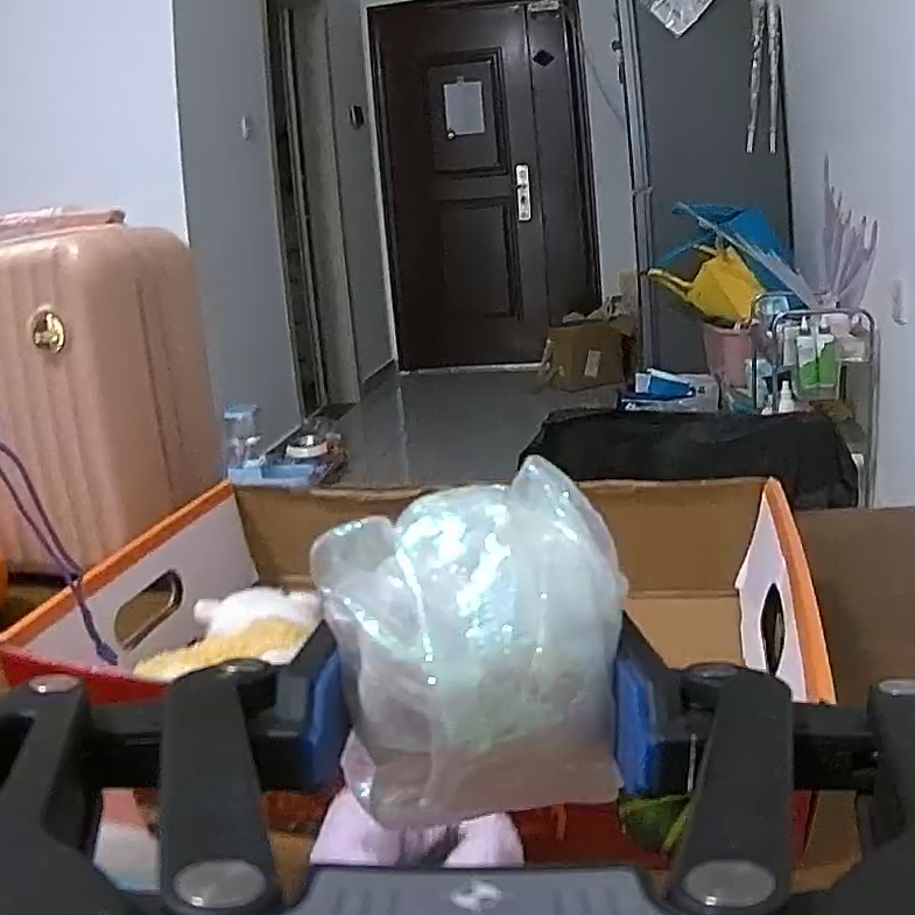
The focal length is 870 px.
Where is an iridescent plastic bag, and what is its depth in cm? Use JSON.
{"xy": [473, 612], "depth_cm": 11.5}
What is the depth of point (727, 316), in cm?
254.7
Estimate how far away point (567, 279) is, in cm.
473.1
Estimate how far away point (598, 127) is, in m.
4.465
